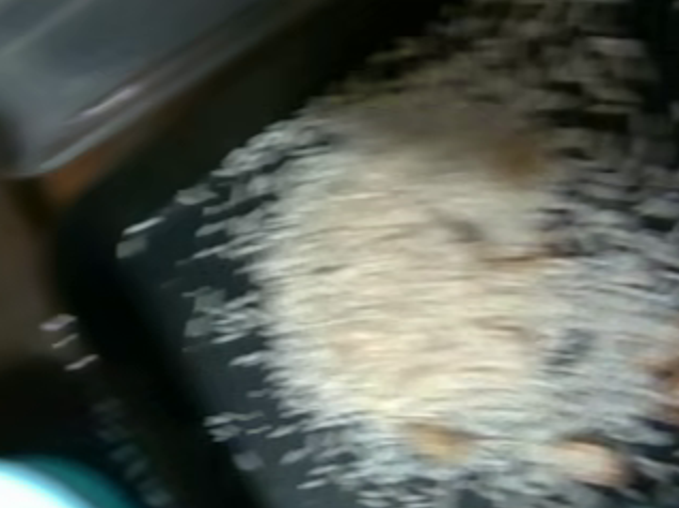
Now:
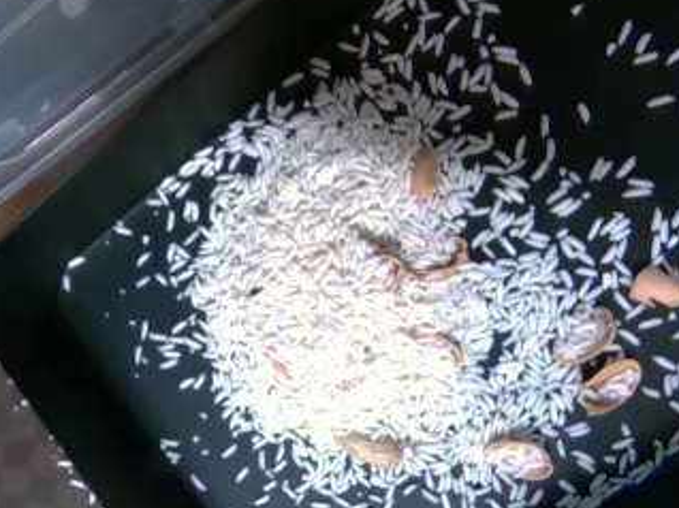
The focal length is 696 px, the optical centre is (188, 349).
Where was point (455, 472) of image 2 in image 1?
[515, 470]
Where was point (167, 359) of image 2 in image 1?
[221, 334]
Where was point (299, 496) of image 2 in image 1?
[348, 483]
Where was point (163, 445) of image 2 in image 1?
[208, 421]
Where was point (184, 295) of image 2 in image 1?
[244, 270]
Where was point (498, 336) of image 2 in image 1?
[574, 334]
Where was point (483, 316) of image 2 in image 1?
[560, 313]
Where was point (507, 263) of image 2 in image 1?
[588, 260]
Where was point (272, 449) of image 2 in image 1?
[323, 433]
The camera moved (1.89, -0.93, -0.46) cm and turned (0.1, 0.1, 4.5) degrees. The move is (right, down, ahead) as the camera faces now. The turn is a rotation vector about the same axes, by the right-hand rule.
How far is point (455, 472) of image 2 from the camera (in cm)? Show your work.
Match in image 1: (515, 470)
Lens distortion: small
Corrected for the turn = (515, 470) rotated by (-0.1, -0.1, -4.5) degrees = (522, 445)
Parallax in x = 522 - 455 = 67 px
Pixels from centre = 522 - 188 = 334 px
Depth = (focal length * move right - pixels from centre * move ahead) / parallax = (696 * 1.89 - 334 * (-0.46)) / 67 = (1315.44 - (-153.64)) / 67 = 1469.08 / 67 = 21.9 cm
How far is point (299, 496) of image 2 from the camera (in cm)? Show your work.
Match in image 1: (348, 483)
Lens distortion: small
Corrected for the turn = (348, 483) rotated by (-0.1, -0.1, -4.5) degrees = (357, 471)
Parallax in x = 357 - 299 = 58 px
Pixels from centre = 357 - 188 = 169 px
Depth = (focal length * move right - pixels from centre * move ahead) / parallax = (696 * 1.89 - 169 * (-0.46)) / 58 = (1315.44 - (-77.74)) / 58 = 1393.18 / 58 = 24.0 cm
